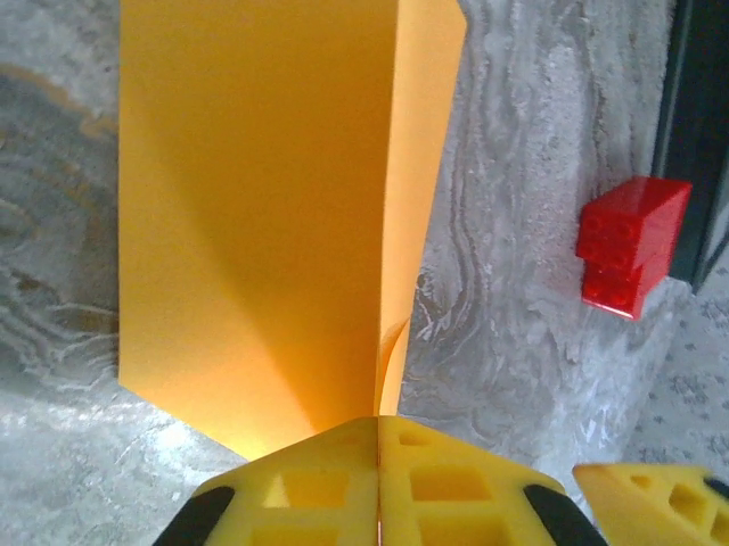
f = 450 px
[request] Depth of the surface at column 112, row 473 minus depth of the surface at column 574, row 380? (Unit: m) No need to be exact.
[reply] Around -0.23 m
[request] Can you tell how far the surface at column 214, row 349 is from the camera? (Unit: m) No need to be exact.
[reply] Around 0.10 m
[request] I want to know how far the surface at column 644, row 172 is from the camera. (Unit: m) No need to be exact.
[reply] Around 0.30 m
